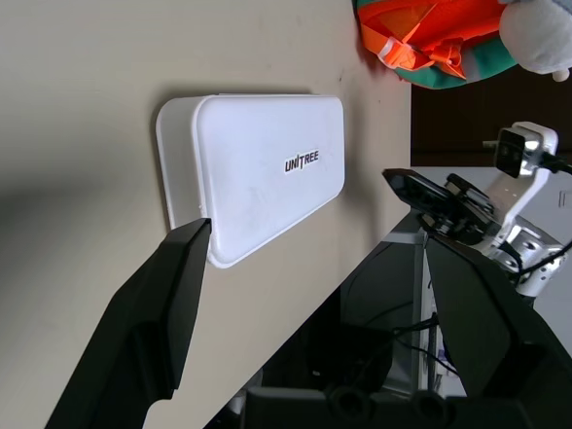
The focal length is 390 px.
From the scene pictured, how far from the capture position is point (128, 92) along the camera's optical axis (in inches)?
6.49

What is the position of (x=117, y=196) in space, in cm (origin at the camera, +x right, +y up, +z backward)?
(-7.1, 0.7, -16.3)

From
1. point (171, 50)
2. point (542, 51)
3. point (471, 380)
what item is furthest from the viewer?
point (542, 51)

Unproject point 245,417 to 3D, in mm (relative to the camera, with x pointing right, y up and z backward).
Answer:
(-6, -32, -60)

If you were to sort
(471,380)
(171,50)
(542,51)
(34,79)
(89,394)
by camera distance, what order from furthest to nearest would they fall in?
(542,51)
(171,50)
(34,79)
(471,380)
(89,394)

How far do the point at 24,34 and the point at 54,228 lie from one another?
6.6cm

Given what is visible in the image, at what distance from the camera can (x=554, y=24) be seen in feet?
1.067

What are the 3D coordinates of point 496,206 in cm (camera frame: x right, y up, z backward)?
(21.4, 0.8, -38.8)

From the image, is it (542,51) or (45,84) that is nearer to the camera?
(45,84)

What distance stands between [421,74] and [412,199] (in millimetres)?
142

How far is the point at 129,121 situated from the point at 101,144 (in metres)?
0.018

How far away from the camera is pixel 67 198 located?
144 mm

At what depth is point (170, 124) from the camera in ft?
0.561

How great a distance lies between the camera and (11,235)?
0.128 metres

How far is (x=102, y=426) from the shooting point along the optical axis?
6.3 centimetres

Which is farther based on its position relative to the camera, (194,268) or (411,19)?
(411,19)

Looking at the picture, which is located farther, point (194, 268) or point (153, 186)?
point (153, 186)

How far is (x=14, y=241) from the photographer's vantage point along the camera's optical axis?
0.422 ft

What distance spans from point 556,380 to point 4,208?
15.7 centimetres

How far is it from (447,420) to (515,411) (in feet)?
0.038

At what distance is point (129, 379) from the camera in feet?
0.244

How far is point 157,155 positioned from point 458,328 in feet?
0.474

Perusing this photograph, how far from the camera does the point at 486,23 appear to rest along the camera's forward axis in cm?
37.2
